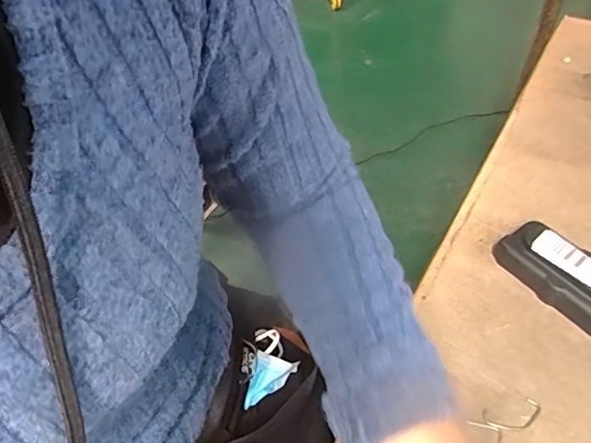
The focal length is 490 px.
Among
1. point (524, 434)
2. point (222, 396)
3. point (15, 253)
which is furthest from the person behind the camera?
point (222, 396)

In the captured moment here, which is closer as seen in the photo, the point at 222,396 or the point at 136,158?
the point at 136,158

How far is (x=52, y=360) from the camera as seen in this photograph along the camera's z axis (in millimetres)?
150

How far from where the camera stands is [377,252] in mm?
290

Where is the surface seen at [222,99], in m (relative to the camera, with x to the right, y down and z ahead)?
(-0.031, -0.052, 0.209)

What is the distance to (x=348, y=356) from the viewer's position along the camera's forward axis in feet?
0.850

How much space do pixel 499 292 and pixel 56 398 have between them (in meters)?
0.343

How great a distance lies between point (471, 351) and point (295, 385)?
14.6 centimetres

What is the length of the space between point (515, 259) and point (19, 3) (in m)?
0.384

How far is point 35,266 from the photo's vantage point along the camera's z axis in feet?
0.437

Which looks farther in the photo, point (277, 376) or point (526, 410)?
point (277, 376)

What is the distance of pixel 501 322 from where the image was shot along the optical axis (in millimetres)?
383

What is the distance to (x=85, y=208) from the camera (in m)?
0.149

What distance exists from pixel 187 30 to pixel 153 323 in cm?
10.4

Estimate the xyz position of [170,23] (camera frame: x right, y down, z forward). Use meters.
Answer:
(-0.042, -0.066, 0.164)

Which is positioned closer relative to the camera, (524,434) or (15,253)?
(15,253)

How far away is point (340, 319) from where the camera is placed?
0.271 meters

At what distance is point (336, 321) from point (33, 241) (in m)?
0.176

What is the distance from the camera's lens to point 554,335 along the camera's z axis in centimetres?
37.5

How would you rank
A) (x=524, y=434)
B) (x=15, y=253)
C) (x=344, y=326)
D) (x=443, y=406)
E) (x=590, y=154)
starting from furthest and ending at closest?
(x=590, y=154) > (x=524, y=434) > (x=344, y=326) > (x=443, y=406) > (x=15, y=253)

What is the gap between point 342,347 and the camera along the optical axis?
0.263m

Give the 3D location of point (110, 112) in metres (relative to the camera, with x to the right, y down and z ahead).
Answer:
(-0.058, -0.035, 0.154)

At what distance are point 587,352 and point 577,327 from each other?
0.019m
